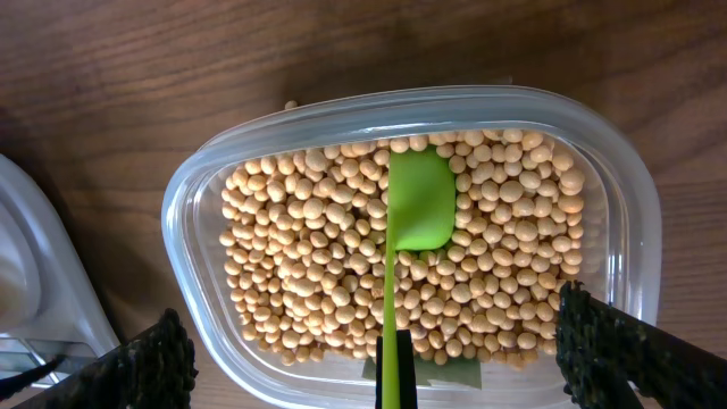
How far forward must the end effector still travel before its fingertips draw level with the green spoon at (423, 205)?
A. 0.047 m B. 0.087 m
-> A
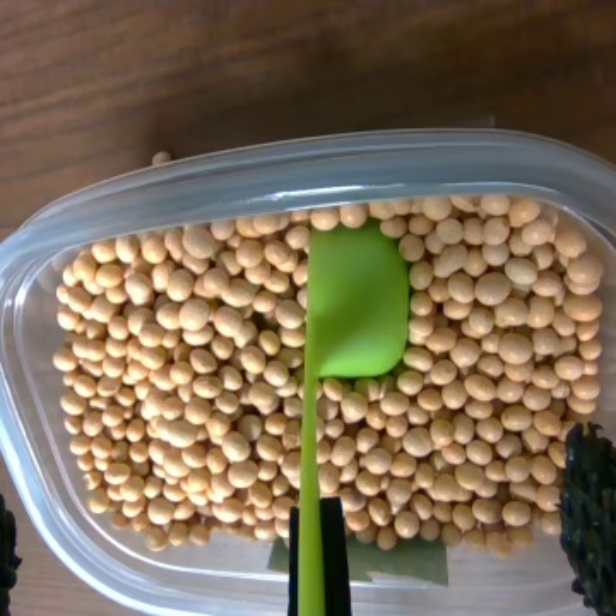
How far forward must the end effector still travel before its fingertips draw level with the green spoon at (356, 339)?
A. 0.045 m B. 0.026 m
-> A
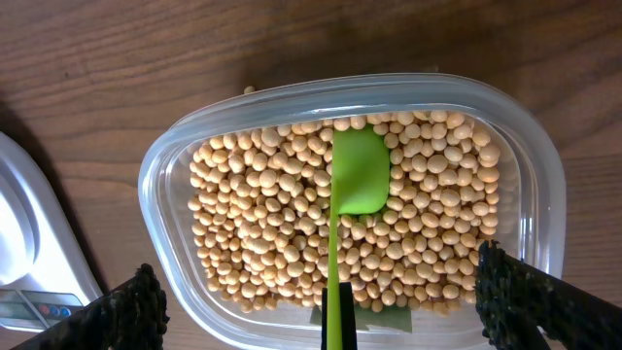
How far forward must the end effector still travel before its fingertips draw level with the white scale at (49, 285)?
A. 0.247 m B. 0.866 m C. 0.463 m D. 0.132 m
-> D
